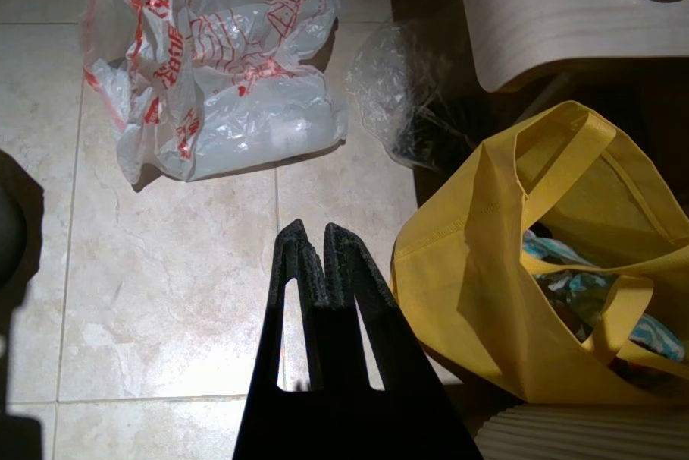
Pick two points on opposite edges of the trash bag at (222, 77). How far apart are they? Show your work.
Physical span: about 34.2 cm
Opposite edges: (90, 84), (318, 72)
Apparent span = sqrt((318 - 90)^2 + (84 - 72)^2) = 228 px
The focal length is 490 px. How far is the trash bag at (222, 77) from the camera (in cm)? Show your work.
Distance from the camera = focal length * physical span / apparent span = 490 * 34.2 / 228 = 73.5 cm
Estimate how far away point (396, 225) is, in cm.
74.2
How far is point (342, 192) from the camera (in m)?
0.75
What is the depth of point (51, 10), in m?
0.80
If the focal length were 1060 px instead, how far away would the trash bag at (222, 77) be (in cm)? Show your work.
Distance from the camera = focal length * physical span / apparent span = 1060 * 34.2 / 228 = 159.0 cm
